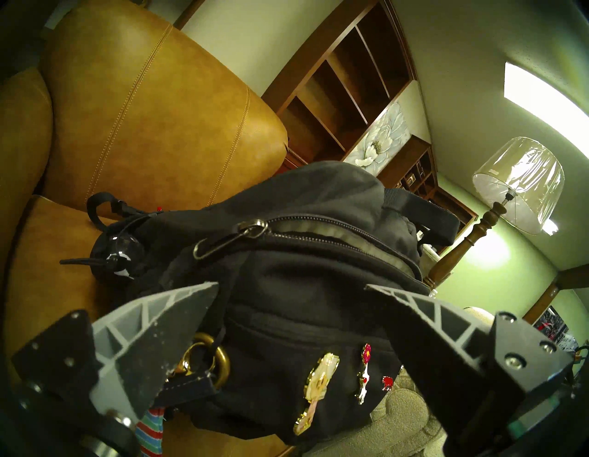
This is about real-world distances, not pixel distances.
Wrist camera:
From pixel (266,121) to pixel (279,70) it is 118.7 cm.
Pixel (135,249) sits 22.7 cm from the camera.
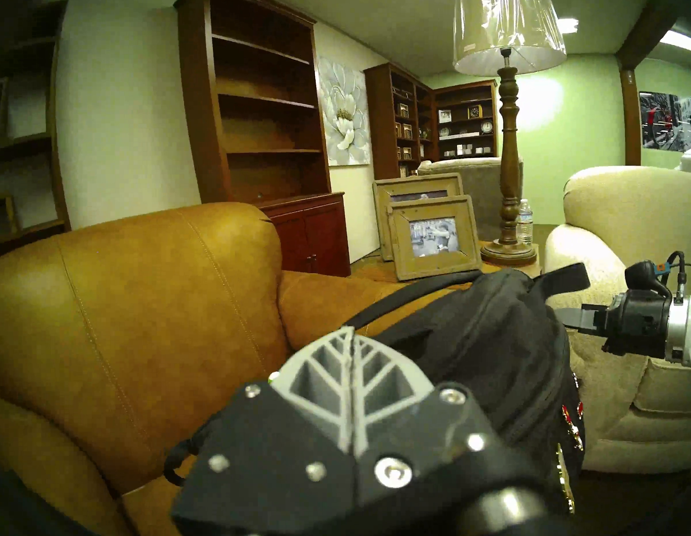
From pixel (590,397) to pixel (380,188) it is 95.4 cm.
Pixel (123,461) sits 40.6 cm from the camera.
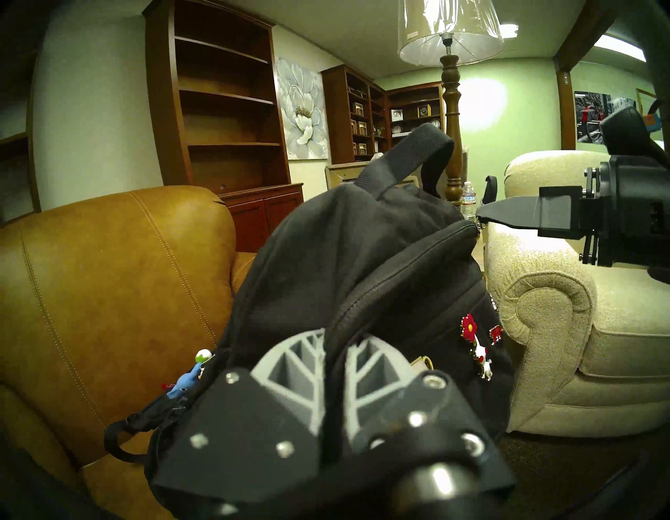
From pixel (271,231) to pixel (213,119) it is 93.0 cm.
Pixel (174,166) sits 137.7 cm from the camera.
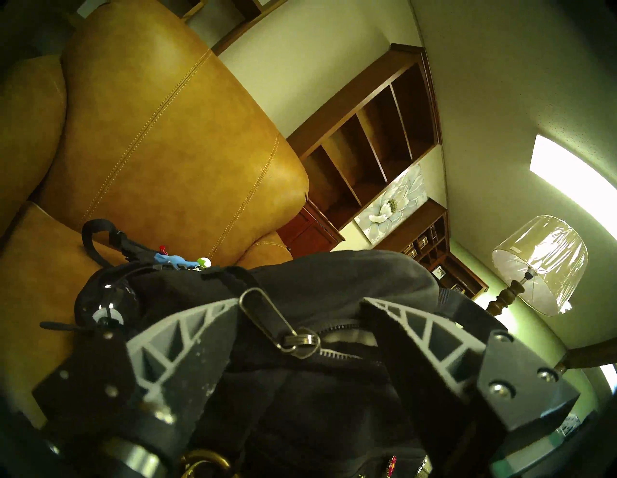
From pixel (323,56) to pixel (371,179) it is 115.9 cm.
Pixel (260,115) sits 62.8 cm from the camera.
